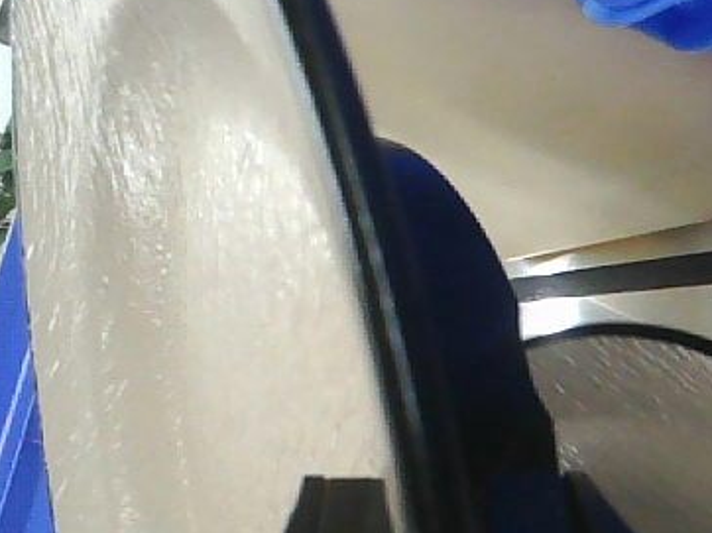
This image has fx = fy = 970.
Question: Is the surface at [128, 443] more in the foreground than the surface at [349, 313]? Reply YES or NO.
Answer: NO

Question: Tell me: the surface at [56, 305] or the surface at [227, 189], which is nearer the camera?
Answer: the surface at [227, 189]

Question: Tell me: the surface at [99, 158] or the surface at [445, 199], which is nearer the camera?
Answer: the surface at [445, 199]

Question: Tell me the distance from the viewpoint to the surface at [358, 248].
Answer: 9.2 cm

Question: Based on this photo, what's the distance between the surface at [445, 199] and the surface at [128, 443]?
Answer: 11.9 cm

